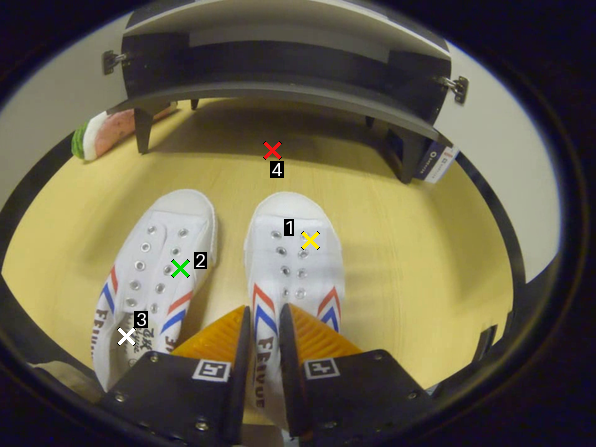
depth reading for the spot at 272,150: 11.3 inches
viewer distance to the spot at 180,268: 4.5 inches
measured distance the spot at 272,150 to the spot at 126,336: 12.5 inches
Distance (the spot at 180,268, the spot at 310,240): 4.2 inches
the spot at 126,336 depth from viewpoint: 3.2 inches
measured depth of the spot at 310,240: 6.6 inches
